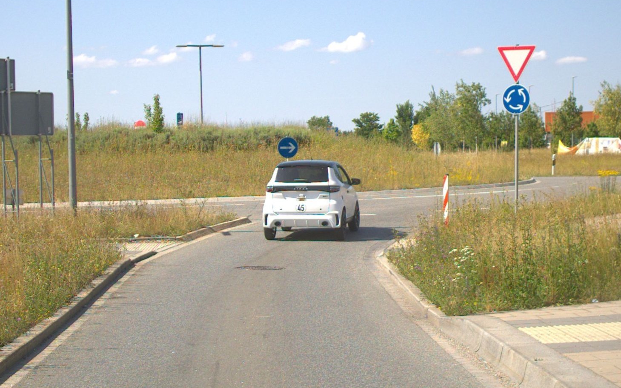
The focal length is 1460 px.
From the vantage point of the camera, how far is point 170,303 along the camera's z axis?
1677cm

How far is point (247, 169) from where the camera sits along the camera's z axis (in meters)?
42.8

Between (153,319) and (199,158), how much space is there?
94.6 ft

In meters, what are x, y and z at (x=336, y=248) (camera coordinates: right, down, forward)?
(0.45, 0.93, 25.16)

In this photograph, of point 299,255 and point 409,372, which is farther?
point 299,255

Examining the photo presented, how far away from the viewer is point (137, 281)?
19359mm

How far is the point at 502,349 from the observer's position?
39.4 ft

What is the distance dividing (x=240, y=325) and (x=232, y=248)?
10626 mm

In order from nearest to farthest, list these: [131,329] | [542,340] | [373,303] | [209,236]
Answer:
[542,340] < [131,329] < [373,303] < [209,236]

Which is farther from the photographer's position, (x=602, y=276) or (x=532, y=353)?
(x=602, y=276)

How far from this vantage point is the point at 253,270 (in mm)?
21015

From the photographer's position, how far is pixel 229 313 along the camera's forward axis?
15.8 metres

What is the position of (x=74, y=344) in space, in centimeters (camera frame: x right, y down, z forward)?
(-213, 135, 1316)

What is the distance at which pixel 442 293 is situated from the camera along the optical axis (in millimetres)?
16255

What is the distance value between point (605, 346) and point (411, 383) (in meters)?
1.57

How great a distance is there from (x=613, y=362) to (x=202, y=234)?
57.0 feet

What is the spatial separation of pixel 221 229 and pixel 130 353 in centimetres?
1602

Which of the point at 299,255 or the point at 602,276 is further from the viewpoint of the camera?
the point at 299,255

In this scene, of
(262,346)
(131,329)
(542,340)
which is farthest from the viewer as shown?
(131,329)

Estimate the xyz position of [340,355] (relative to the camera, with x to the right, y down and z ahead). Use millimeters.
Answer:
(255, 1375, 12481)

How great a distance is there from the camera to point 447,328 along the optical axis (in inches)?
575

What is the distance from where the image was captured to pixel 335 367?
464 inches

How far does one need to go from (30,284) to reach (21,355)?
8.52 ft
